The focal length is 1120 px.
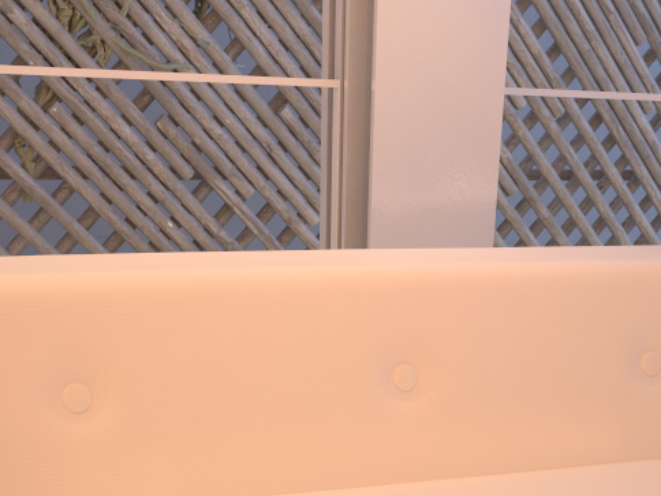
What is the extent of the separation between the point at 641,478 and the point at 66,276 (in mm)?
434

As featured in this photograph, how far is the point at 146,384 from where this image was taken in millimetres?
786

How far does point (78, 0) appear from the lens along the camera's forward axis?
267 cm

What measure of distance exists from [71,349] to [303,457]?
18 cm

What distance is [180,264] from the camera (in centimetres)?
85

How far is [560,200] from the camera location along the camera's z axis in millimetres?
3320

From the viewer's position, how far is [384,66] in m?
1.24

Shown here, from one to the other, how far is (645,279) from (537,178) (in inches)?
97.6

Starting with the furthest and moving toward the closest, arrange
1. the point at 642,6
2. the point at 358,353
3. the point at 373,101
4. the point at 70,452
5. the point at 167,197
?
the point at 642,6 > the point at 167,197 > the point at 373,101 > the point at 358,353 > the point at 70,452

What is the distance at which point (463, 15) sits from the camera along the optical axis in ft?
4.15

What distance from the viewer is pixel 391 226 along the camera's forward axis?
126cm

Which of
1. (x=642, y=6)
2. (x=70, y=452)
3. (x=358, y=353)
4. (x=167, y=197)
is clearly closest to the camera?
(x=70, y=452)

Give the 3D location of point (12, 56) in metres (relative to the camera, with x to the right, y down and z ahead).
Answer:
(-1.02, -0.57, 4.01)

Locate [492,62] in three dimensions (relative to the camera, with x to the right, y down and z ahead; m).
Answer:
(0.17, -0.18, 1.28)

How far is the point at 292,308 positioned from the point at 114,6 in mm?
1998

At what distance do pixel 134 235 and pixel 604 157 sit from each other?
1.38 metres

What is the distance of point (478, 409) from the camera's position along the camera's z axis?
2.84ft

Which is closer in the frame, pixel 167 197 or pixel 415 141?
pixel 415 141

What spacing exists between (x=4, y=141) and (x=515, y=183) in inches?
53.1

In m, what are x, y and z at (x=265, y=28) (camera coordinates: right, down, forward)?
(-0.15, -0.48, 2.87)

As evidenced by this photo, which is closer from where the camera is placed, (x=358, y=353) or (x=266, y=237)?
(x=358, y=353)

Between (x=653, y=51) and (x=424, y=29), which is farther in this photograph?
(x=653, y=51)

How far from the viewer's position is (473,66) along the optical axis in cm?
128
